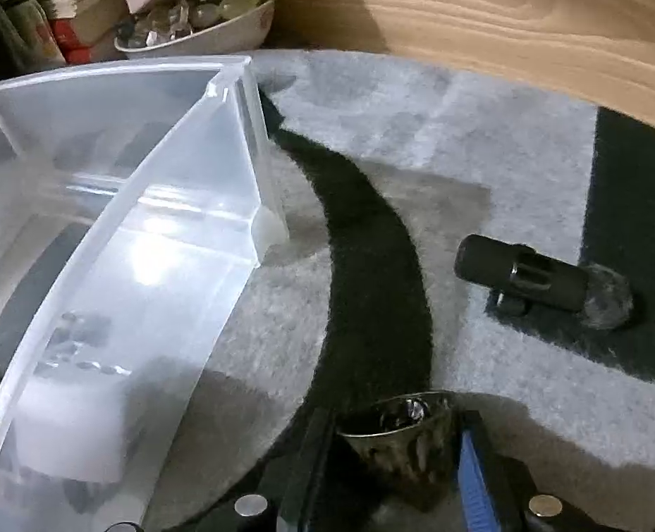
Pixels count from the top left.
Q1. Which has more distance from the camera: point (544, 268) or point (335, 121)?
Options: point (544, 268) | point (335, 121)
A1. point (335, 121)

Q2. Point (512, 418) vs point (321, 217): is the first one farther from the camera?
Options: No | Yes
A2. No

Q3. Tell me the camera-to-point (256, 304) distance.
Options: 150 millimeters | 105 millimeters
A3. 150 millimeters

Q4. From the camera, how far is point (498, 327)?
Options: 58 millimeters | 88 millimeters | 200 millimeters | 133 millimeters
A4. 133 millimeters

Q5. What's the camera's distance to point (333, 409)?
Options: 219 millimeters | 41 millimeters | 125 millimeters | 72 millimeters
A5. 125 millimeters

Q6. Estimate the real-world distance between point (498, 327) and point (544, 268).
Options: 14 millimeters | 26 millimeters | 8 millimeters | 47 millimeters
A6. 26 millimeters

